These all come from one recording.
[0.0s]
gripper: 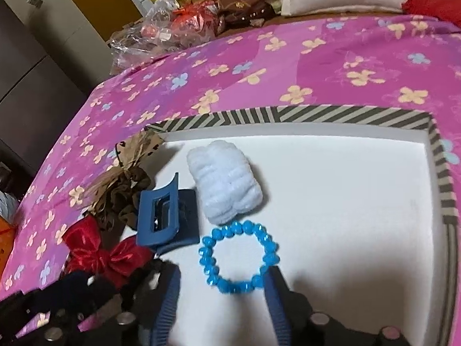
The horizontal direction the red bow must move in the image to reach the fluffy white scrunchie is right.
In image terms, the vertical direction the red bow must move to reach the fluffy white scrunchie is up.
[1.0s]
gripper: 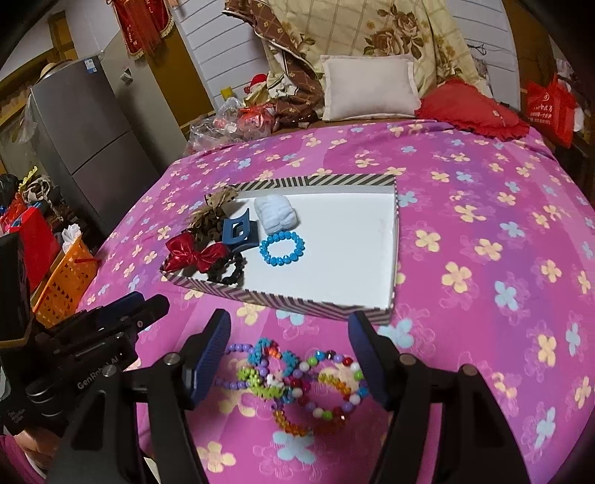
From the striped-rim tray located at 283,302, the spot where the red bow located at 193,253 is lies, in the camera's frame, 14 centimetres left, 5 centimetres up and 11 centimetres forward.
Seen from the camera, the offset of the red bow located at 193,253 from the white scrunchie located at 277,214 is 13 centimetres left, 6 centimetres down and 1 centimetre forward.
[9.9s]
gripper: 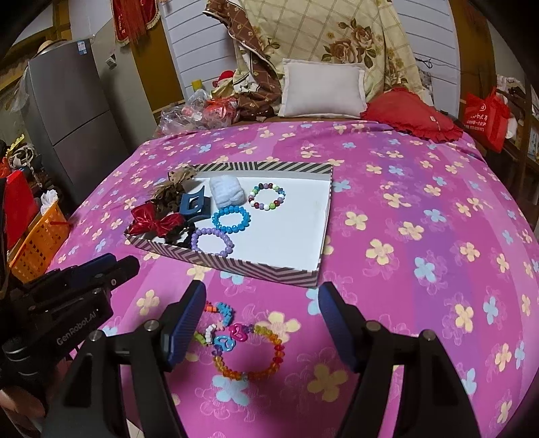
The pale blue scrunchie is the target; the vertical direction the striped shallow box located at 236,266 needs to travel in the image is up.
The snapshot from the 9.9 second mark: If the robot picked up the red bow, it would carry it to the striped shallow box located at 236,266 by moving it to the right in the frame.
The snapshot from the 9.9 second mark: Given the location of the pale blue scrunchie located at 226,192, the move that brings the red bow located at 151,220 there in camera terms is 14 centimetres right, 5 centimetres up and 1 centimetre forward.
